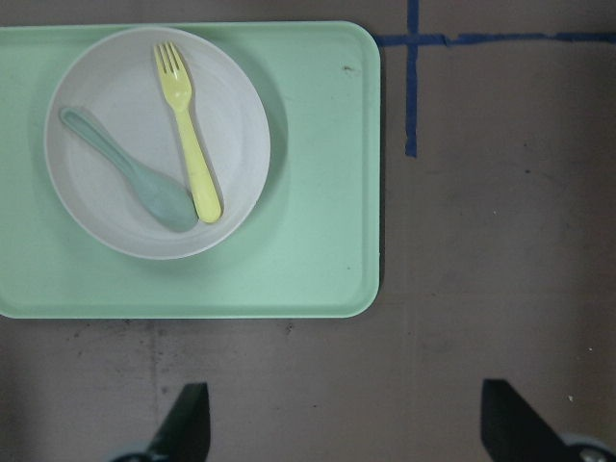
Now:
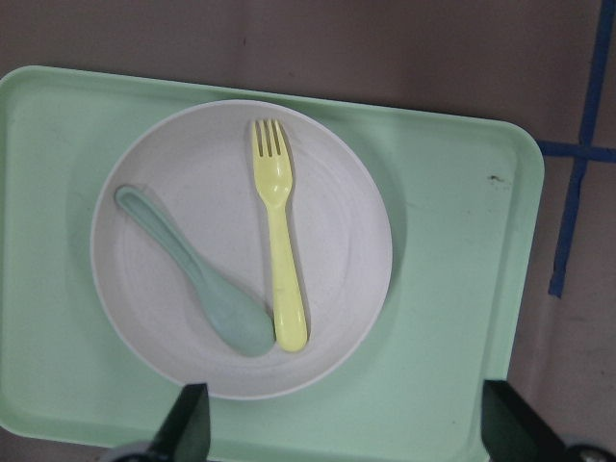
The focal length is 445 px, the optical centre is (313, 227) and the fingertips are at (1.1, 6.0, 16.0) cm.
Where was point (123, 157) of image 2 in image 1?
[60, 83]
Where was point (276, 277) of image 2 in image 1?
[189, 164]
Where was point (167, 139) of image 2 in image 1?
[92, 66]
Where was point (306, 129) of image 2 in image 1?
[195, 46]
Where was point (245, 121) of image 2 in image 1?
[149, 46]
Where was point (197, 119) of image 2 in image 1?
[111, 48]
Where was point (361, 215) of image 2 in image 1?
[247, 109]
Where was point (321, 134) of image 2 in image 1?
[207, 48]
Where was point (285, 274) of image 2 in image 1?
[195, 161]
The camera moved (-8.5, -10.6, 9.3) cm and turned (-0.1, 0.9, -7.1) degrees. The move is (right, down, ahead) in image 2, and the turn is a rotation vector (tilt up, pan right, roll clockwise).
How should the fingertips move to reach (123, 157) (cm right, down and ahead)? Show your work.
Match in image 1: (60, 83)
Lens distortion: small
Corrected for the turn = (60, 83) rotated by (0.1, -0.9, 7.1) degrees = (71, 50)
Disparity in y = 50 - 157 = -107 px
Pixels from centre = 50 - 227 = -177 px
Depth = (focal length × move down - pixels from centre × move ahead) / disparity = (445 × (-10.6) - (-177) × 9.3) / (-107) = (-4717 - (-1646.1)) / (-107) = -3070.9 / (-107) = 28.7 cm
Right of the camera = (x - centre x) × depth / focal length = (123 - 313) × 28.7 / 445 = -12.3 cm
Down from the camera = (y - centre y) × depth / focal length = (157 - 227) × 28.7 / 445 = -4.5 cm
From the fingertips = (right, down, depth) - fingertips = (-12.3, -4.5, 28.7) - (1.1, 6.0, 16.0) = (-13.4, -10.5, 12.7) cm
Would closing now pinch that exact spot? no
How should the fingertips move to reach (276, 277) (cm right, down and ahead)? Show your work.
Match in image 1: (189, 164)
Lens distortion: small
Corrected for the turn = (189, 164) rotated by (0.1, -0.9, 7.1) degrees = (190, 148)
Disparity in y = 148 - 277 = -129 px
Pixels from centre = 148 - 227 = -79 px
Depth = (focal length × move down - pixels from centre × move ahead) / disparity = (445 × (-10.6) - (-79) × 9.3) / (-129) = (-4717 - (-734.7)) / (-129) = -3982.3 / (-129) = 30.9 cm
Right of the camera = (x - centre x) × depth / focal length = (276 - 313) × 30.9 / 445 = -2.6 cm
Down from the camera = (y - centre y) × depth / focal length = (277 - 227) × 30.9 / 445 = 3.5 cm
From the fingertips = (right, down, depth) - fingertips = (-2.6, 3.5, 30.9) - (1.1, 6.0, 16.0) = (-3.7, -2.5, 14.9) cm
Would closing now pinch that exact spot? no
